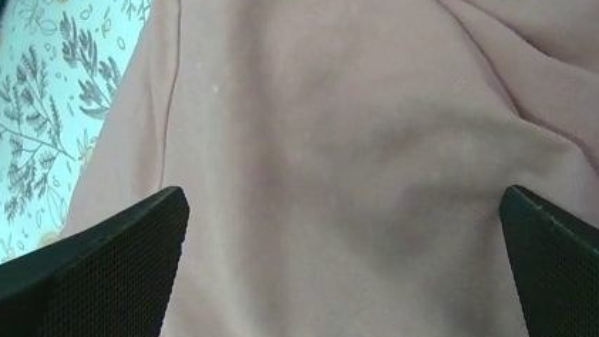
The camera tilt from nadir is 41 degrees.
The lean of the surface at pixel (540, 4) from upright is 88 degrees.
